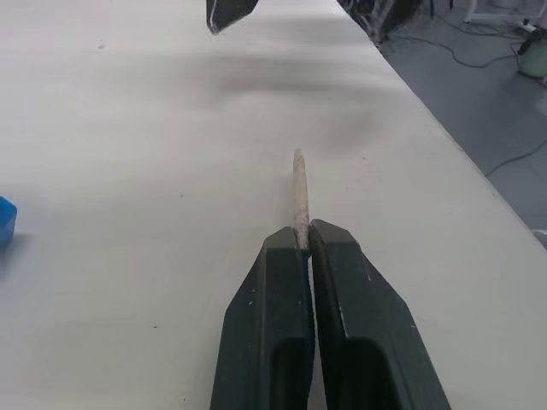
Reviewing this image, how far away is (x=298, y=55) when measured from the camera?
0.23m

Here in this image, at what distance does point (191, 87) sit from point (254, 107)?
41mm

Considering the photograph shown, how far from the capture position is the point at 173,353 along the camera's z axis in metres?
0.09

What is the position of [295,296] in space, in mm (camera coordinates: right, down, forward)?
(4, 18, 65)

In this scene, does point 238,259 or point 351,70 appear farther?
point 351,70

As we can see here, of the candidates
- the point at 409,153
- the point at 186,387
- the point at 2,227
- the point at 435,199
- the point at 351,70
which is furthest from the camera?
the point at 351,70

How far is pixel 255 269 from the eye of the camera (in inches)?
2.96

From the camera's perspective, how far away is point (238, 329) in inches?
2.43

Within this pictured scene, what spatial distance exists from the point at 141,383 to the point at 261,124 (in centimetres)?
12.2

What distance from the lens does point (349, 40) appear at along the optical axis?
25.8 cm

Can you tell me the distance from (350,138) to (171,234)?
0.312ft

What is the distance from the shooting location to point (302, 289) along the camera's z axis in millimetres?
66

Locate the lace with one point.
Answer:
(298, 192)

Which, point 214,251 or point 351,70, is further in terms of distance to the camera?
point 351,70

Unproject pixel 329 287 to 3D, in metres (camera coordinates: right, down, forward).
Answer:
(0.011, 0.017, 0.068)

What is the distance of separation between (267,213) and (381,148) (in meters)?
0.07

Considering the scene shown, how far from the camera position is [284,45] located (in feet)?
0.80

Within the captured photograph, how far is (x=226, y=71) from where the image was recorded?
207mm
